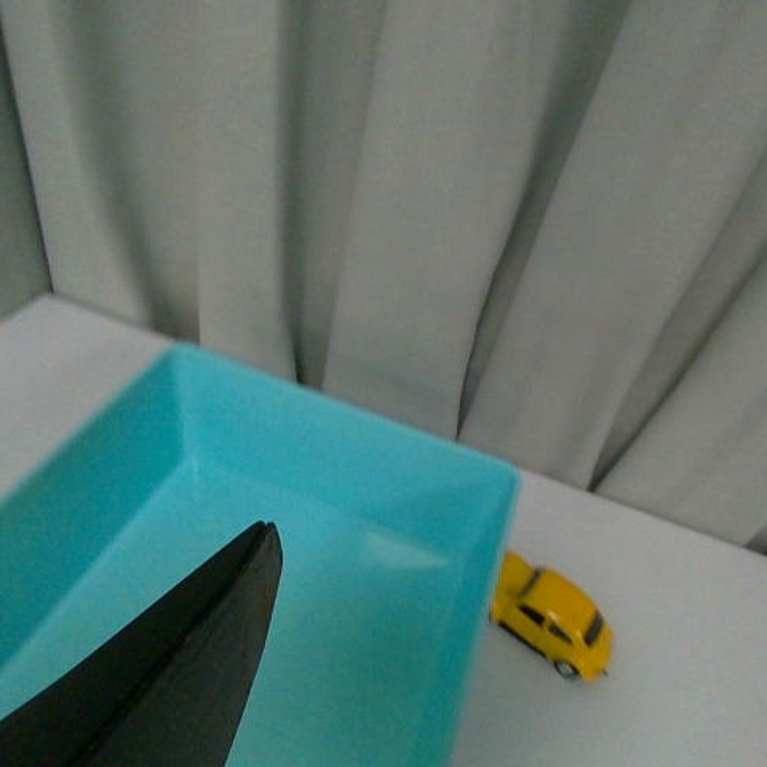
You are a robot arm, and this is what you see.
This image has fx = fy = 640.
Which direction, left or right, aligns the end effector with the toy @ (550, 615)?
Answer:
right
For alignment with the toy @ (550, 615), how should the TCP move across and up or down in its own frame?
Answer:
4.3 cm to the right / 25.7 cm down
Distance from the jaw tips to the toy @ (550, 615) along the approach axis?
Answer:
~20.3 cm
